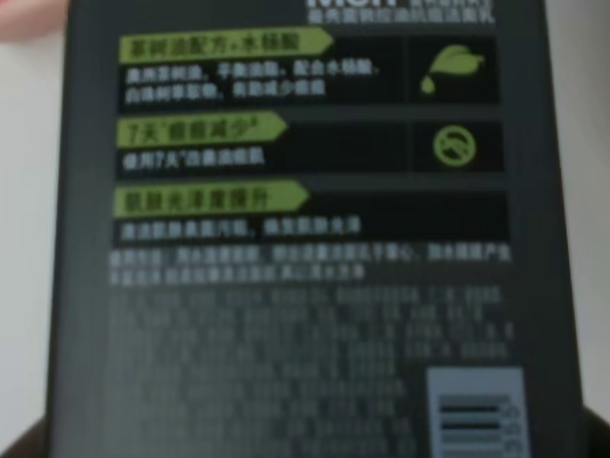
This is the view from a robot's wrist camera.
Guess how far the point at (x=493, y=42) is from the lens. 0.09 metres
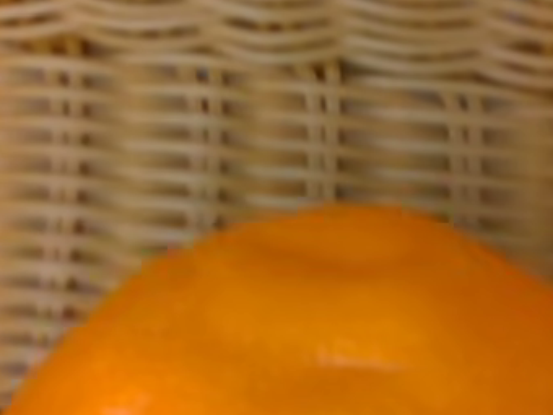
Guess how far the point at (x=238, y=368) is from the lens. 0.09 metres
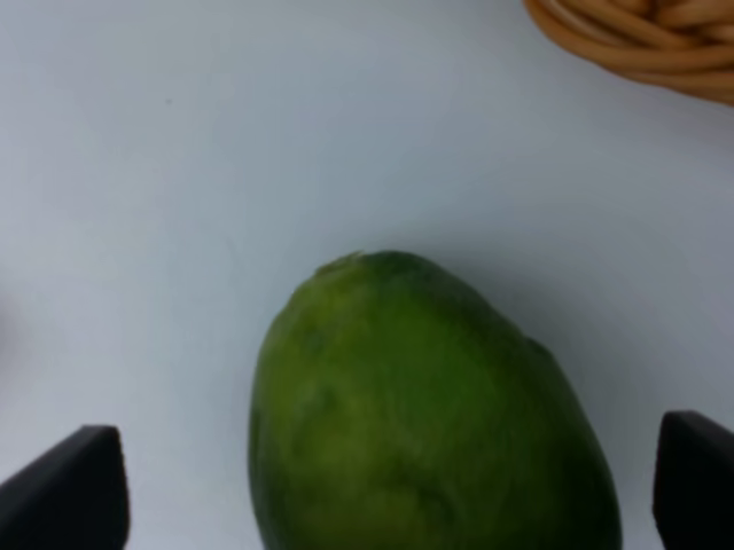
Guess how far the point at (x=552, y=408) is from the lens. 0.12 metres
